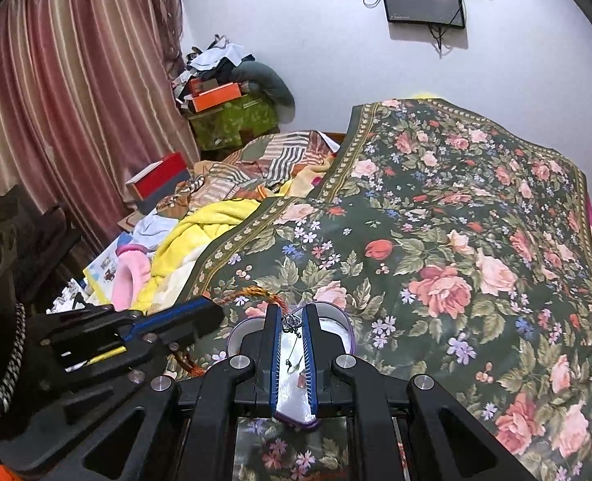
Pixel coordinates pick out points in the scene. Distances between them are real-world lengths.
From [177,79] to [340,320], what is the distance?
6.359ft

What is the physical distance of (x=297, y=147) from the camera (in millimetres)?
934

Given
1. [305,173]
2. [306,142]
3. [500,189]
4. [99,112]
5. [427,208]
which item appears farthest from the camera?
[99,112]

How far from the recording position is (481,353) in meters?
0.146

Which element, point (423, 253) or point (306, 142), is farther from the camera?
point (306, 142)

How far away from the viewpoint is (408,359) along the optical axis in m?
0.171

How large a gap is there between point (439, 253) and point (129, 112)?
1749mm

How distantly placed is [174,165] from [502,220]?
3.754 ft

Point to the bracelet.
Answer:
[256, 293]

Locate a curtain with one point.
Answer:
[49, 103]

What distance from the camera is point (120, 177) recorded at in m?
1.281

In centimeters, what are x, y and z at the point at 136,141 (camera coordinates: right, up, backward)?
(-101.2, 65.0, -130.1)

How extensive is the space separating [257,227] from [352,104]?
1.301 m

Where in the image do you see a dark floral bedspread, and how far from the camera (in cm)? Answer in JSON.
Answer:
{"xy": [459, 246], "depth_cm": 22.1}

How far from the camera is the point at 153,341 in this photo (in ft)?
0.307

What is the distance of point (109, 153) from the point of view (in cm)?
118.0

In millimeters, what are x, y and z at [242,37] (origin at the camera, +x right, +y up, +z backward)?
(-333, 1359, -1253)

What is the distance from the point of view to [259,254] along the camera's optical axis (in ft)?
0.911

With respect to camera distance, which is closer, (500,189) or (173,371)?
(173,371)

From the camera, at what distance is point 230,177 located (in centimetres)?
80.1
